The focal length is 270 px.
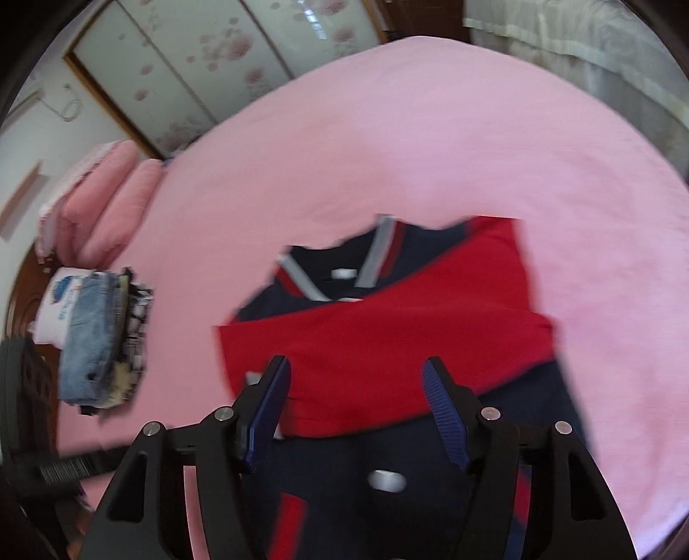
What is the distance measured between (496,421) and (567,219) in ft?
0.828

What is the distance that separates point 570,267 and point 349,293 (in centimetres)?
22.2

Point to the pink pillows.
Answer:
[103,200]

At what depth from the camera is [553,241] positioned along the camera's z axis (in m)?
0.199

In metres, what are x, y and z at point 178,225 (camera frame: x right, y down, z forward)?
(-0.479, -0.188, 0.610)

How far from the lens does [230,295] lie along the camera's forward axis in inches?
13.90

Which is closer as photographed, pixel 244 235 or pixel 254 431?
pixel 254 431

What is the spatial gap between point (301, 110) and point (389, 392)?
31.15 inches

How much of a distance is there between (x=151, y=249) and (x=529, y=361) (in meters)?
0.913

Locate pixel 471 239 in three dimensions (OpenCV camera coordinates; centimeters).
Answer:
(11.3, -4.9, 22.8)

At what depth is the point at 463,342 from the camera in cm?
18.7

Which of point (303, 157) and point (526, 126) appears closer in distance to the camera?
point (526, 126)

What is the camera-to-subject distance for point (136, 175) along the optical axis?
1.031 meters

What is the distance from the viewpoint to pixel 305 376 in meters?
0.229

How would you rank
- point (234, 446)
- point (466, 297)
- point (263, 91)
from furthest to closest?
point (263, 91) → point (466, 297) → point (234, 446)

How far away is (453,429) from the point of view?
0.078 meters

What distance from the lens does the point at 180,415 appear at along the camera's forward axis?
0.295m

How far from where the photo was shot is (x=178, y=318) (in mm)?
398
